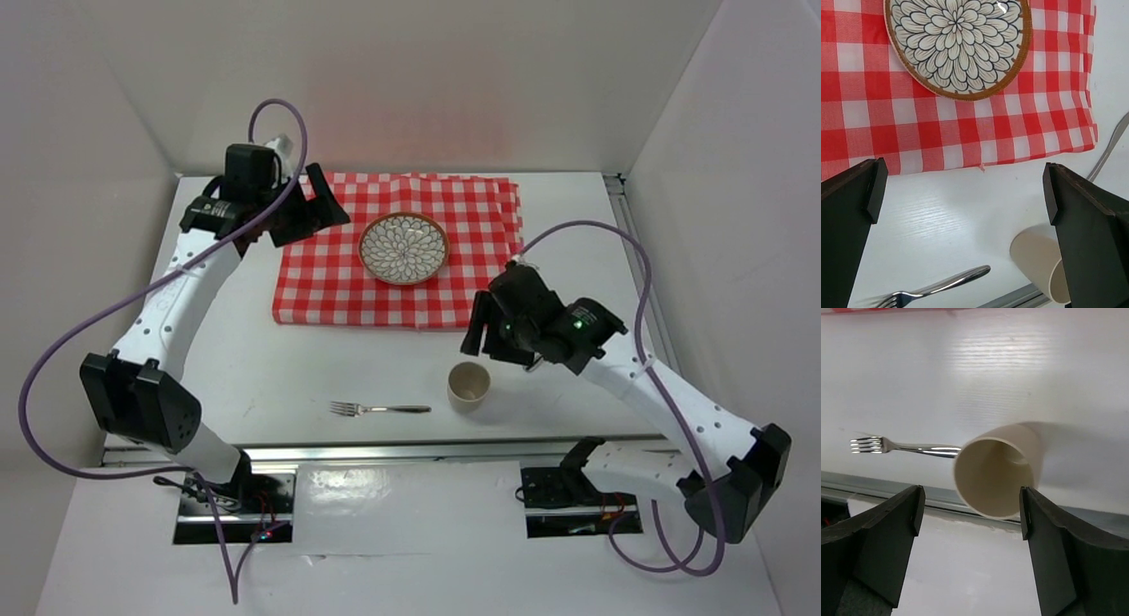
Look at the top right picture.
From the hand's current position, the plate at (957, 17) is to the left.
In the pointing direction, the distance still to close between the jaws and the plate at (957, 17) is 29.3 cm.
